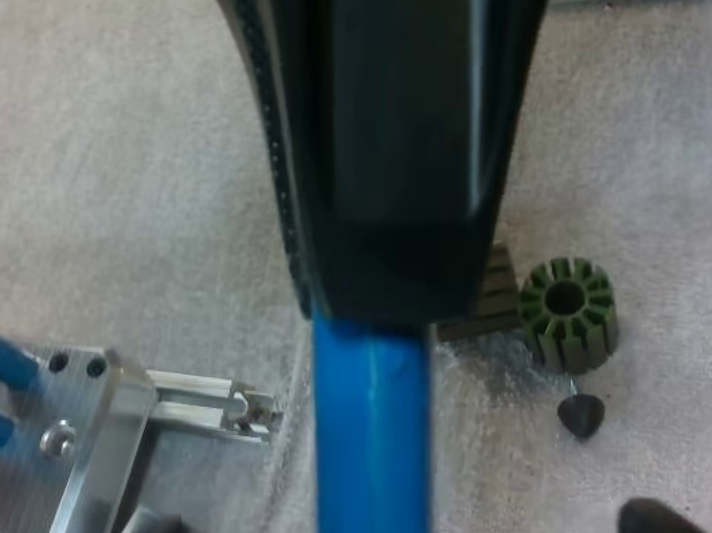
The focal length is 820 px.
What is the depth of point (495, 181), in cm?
10.1
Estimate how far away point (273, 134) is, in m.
0.11
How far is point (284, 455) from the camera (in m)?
0.40
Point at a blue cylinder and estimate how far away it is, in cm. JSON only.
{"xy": [372, 375], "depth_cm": 11.9}
